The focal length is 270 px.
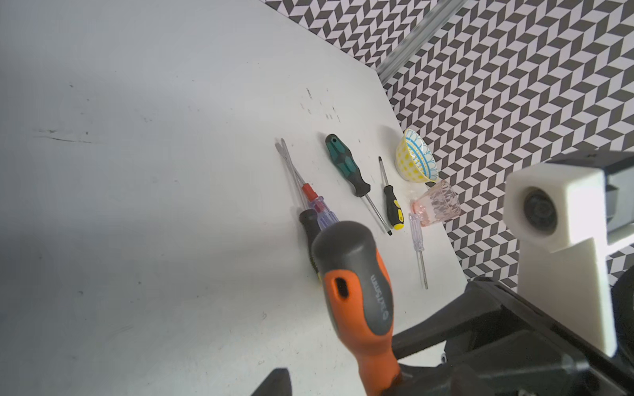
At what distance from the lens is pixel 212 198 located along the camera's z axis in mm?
281

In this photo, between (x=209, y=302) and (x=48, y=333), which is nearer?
(x=48, y=333)

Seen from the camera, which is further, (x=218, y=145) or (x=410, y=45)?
(x=410, y=45)

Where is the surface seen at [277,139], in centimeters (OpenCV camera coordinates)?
(-5.0, -7.3, 38.3)

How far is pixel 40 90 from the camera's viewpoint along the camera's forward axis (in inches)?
9.38

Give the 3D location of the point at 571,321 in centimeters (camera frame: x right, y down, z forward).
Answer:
(12.6, 5.7, 11.0)

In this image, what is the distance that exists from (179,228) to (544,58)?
0.74 meters

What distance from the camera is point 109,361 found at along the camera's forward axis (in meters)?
0.18

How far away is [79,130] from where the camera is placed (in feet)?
0.79

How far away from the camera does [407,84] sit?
2.490 ft

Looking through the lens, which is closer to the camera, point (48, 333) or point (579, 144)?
point (48, 333)

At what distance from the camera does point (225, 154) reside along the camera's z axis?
316mm

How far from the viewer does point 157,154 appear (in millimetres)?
268

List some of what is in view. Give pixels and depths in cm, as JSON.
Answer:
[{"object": "handle", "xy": [357, 280], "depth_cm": 9.6}]

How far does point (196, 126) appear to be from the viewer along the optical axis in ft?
1.01

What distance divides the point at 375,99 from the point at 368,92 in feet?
0.09

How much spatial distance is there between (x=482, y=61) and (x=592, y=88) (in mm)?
230

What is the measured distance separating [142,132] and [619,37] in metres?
0.78
